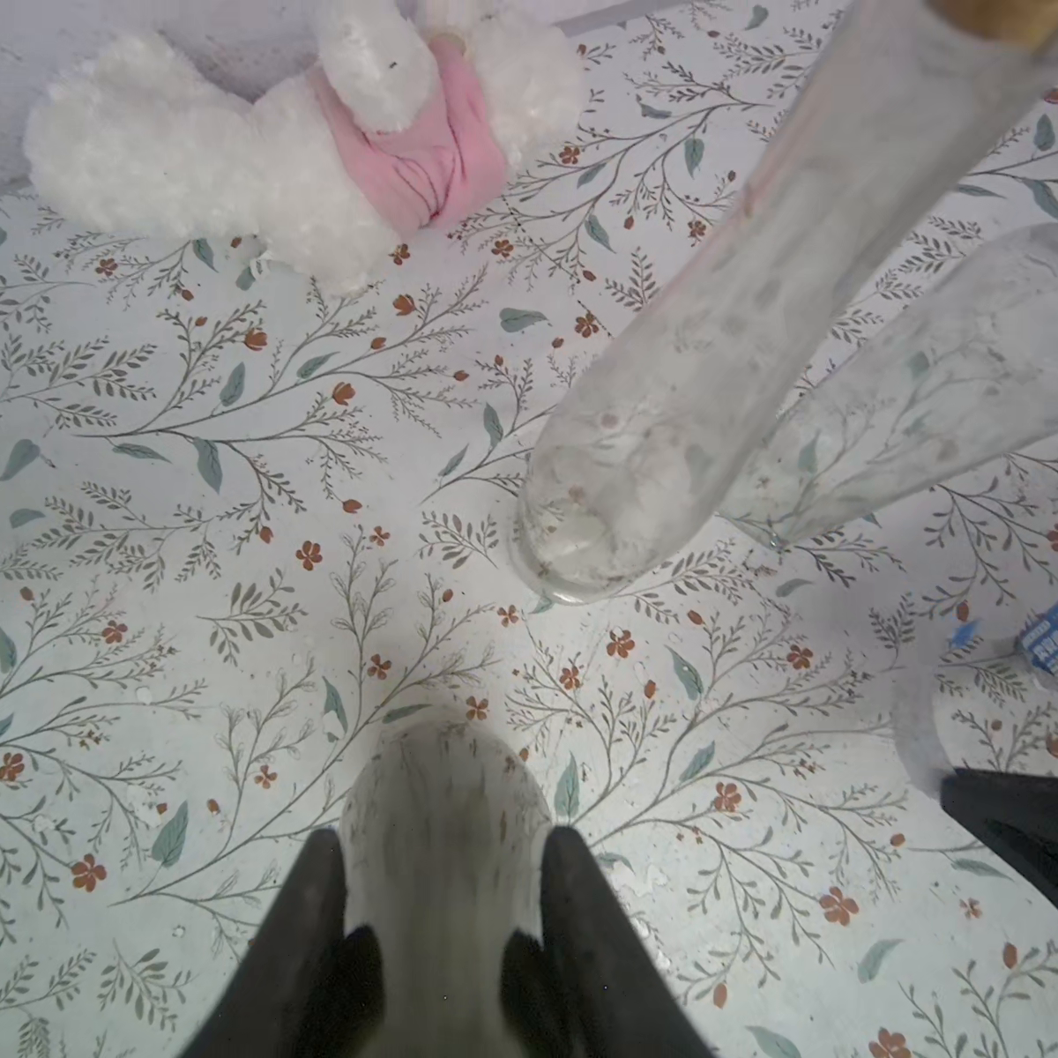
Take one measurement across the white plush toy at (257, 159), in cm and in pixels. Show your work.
True size ~ 30.6 cm
Edges: (45, 200), (586, 97)
Apparent size = sqrt((586 - 45)**2 + (200 - 97)**2) = 551 px
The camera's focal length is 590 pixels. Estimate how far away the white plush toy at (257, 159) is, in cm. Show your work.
Distance from the camera = focal length * true size / apparent size = 590 * 30.6 / 551 = 32.8 cm
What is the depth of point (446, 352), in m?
0.398
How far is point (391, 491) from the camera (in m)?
0.376
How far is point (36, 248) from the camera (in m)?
0.429
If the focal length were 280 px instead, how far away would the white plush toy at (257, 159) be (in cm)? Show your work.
Distance from the camera = focal length * true size / apparent size = 280 * 30.6 / 551 = 15.5 cm
